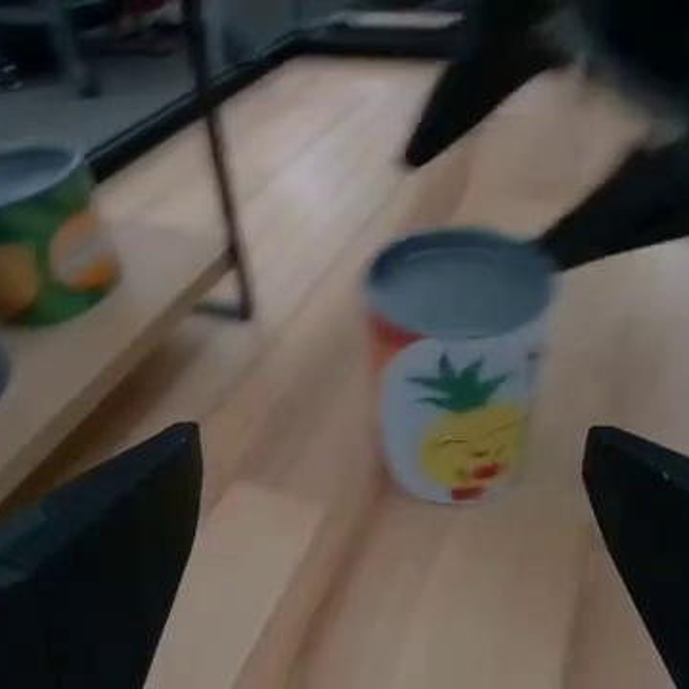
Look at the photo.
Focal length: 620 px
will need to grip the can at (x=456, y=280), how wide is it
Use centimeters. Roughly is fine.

Roughly 5 centimeters.

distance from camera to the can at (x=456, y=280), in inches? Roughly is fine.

Looks like 8 inches.

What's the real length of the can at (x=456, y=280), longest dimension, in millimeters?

103 millimeters.

